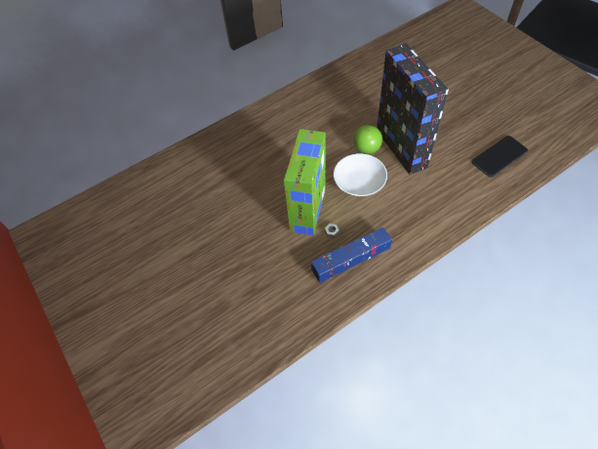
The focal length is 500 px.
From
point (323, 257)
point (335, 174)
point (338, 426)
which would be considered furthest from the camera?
point (338, 426)

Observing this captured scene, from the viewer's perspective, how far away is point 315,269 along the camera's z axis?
121.9 cm

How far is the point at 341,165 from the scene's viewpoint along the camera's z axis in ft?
4.64

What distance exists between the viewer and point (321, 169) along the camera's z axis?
4.111 ft

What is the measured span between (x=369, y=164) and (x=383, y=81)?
9.02 inches

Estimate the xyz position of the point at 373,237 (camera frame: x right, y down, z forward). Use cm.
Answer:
(18.6, 3.3, 125.5)

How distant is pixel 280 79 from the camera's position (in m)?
2.71

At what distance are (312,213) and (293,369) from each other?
854mm

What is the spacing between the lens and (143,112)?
2625 mm

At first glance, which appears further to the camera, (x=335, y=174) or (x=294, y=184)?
(x=335, y=174)

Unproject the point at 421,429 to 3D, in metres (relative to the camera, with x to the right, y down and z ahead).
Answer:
(0.425, 0.709, 1.732)

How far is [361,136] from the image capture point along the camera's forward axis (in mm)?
1407

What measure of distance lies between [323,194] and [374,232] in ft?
0.65

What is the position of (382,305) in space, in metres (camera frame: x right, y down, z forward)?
(0.332, 0.318, 1.986)

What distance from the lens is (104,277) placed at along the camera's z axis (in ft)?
4.21

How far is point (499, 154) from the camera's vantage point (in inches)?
56.08

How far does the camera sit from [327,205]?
1.37 m

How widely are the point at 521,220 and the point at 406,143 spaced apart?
1.07 meters

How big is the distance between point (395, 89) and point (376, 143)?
171 mm

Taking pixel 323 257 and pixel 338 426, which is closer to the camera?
pixel 323 257

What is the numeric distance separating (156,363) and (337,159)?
2.410ft

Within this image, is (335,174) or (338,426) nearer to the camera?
(335,174)

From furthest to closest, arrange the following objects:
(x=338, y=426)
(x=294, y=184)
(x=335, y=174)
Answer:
1. (x=338, y=426)
2. (x=335, y=174)
3. (x=294, y=184)
